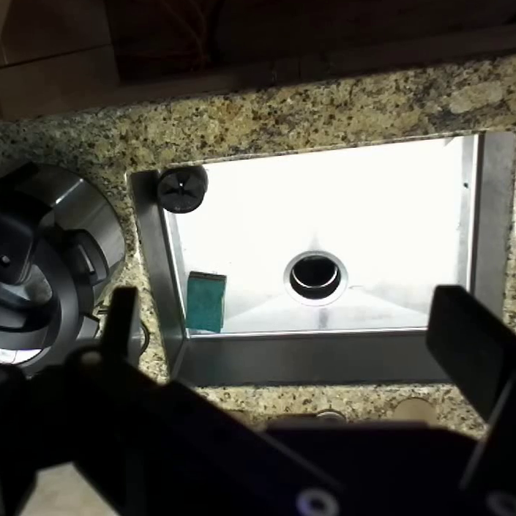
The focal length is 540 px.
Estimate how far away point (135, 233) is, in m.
0.84
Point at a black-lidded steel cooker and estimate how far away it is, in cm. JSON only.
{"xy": [9, 276], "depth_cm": 59.7}
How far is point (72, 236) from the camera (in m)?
0.63
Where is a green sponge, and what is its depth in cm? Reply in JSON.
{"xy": [206, 302], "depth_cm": 102.2}
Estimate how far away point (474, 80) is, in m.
0.67
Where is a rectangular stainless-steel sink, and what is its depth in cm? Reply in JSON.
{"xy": [496, 210], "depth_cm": 78.5}
